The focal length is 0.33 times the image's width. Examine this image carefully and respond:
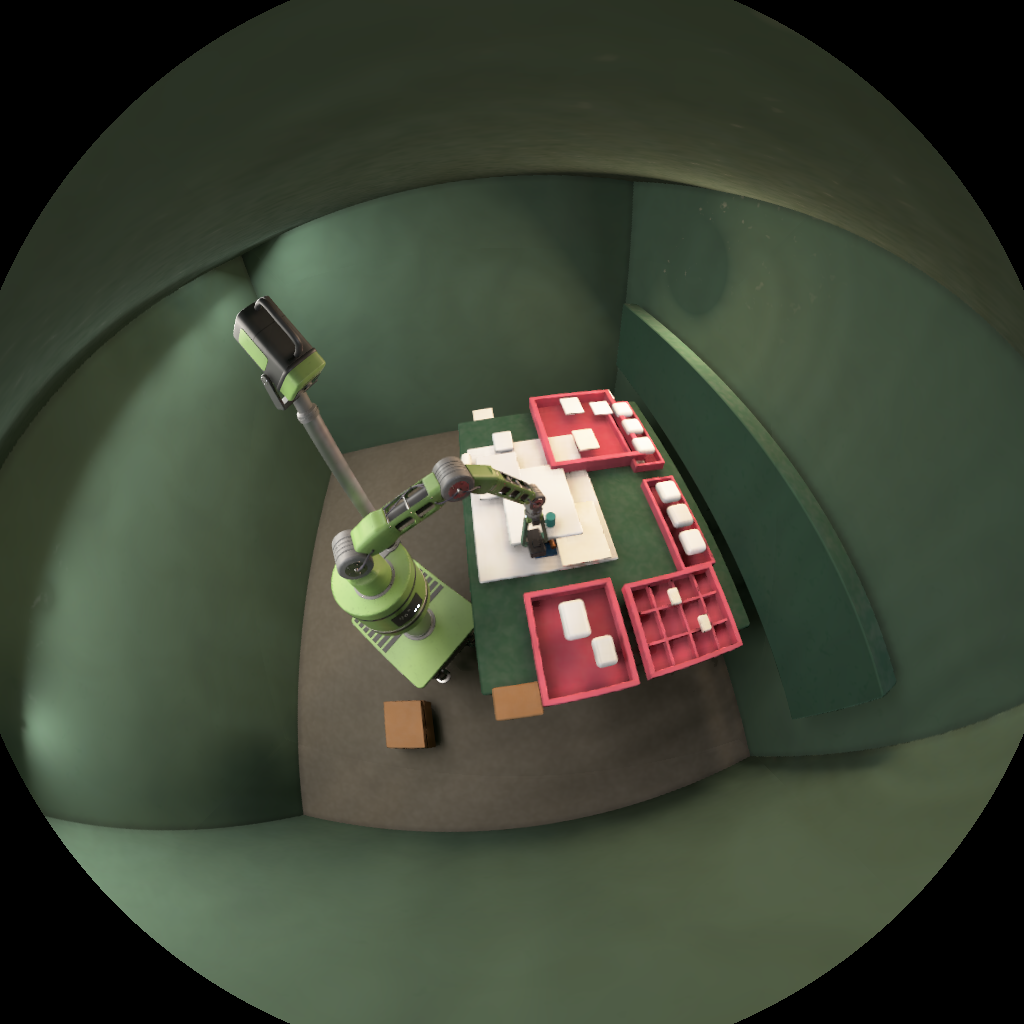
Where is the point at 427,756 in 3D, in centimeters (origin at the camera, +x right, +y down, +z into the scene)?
(-51.5, 149.0, 162.9)

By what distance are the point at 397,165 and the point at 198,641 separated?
7.117 ft

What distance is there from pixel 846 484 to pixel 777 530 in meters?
0.38

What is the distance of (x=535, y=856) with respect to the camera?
909mm

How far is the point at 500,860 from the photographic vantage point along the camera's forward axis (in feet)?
2.95

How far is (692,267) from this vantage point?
1404mm

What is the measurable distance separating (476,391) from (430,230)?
5.017 feet

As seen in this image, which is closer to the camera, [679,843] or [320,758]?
[679,843]

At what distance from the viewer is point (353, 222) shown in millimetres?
1550

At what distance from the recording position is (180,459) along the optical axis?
116.9 cm

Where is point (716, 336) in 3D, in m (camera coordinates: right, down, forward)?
(1.132, -0.971, 1.445)

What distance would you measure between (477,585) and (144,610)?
167.2 cm

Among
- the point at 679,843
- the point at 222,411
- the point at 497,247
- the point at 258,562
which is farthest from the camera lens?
the point at 497,247

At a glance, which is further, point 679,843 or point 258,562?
point 258,562

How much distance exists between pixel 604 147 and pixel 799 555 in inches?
60.66

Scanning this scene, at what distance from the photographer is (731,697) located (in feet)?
5.41

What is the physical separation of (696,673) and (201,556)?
10.058ft

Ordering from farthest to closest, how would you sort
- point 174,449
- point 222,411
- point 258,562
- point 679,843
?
1. point 258,562
2. point 222,411
3. point 174,449
4. point 679,843

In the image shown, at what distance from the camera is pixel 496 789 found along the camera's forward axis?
1.50 m

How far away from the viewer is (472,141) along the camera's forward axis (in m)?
0.40

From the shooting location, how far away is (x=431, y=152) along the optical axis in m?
0.45

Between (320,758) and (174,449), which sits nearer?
(174,449)

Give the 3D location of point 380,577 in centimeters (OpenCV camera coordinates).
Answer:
(-44.6, 22.2, 106.7)
